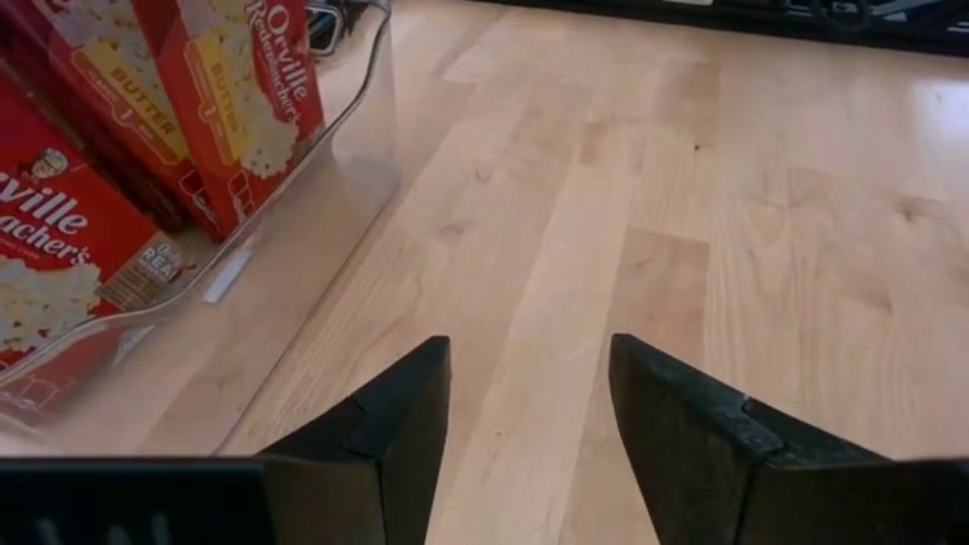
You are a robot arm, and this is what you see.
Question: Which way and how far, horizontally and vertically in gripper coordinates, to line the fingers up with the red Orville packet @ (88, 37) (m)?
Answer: 0.195 left / 0.083 up

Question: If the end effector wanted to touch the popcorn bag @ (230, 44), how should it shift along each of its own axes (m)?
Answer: 0.133 left / 0.081 up / 0.158 forward

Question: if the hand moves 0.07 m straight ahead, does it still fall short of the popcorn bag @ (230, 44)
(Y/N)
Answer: Y

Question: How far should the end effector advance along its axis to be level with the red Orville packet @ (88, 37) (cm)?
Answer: 15.1

